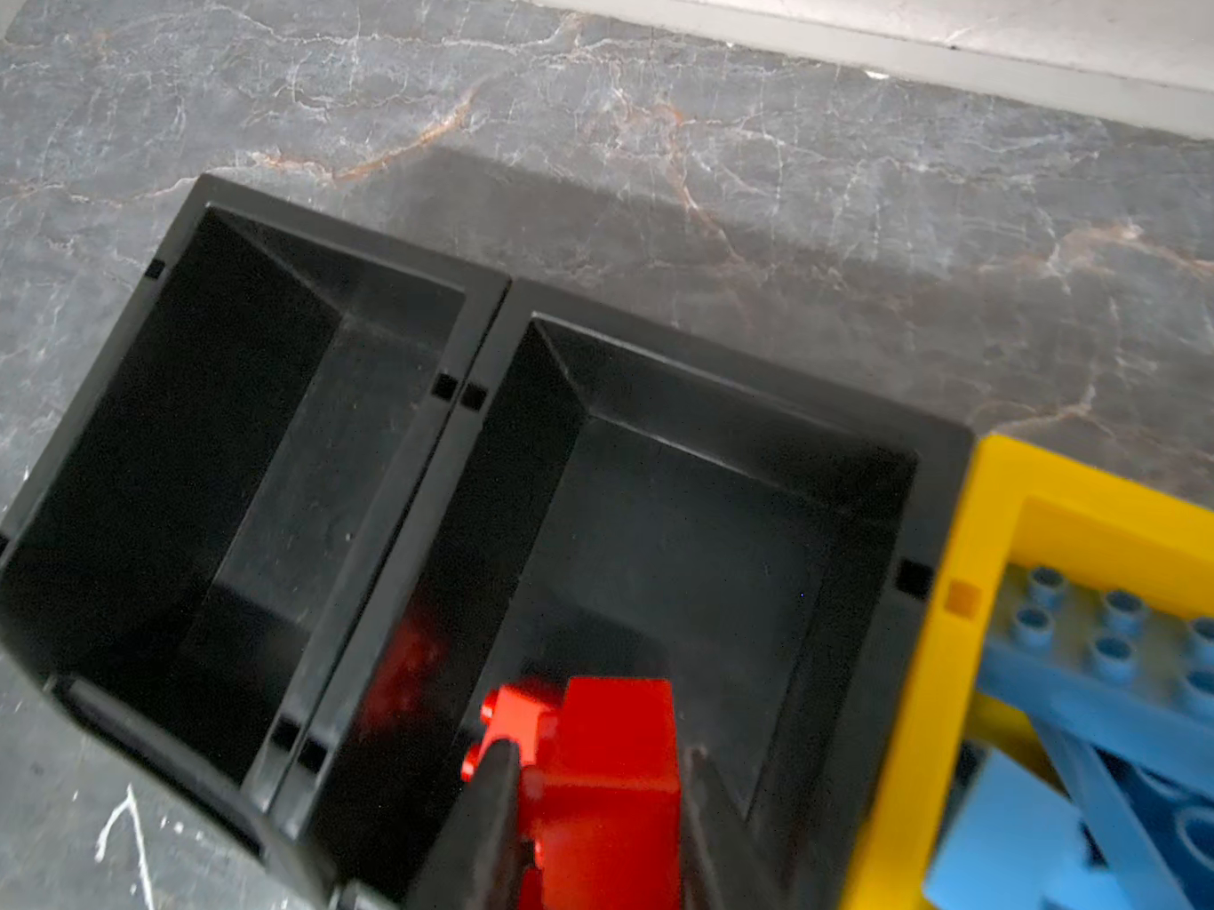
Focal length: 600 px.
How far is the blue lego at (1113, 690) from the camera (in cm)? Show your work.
Physical span: about 3.4 cm
Edges: (1091, 743), (1149, 608)
Apparent span = sqrt((1149 - 1091)^2 + (743 - 608)^2) = 147 px
Distance from the camera = focal length * physical span / apparent span = 600 * 3.4 / 147 = 13.9 cm
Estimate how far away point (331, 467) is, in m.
0.247
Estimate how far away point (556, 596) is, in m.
0.213
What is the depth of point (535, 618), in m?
0.213
